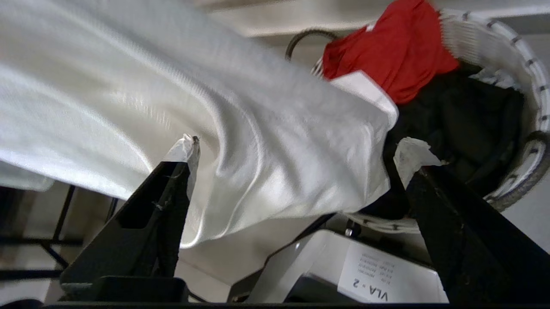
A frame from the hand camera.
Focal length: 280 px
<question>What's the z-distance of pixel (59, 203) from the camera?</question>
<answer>1362mm</answer>
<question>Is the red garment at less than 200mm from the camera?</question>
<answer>no</answer>
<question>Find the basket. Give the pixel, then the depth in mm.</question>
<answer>(533, 107), 329mm</answer>
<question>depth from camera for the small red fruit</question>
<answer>not visible</answer>
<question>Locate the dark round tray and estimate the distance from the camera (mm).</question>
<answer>can't see any dark round tray</answer>
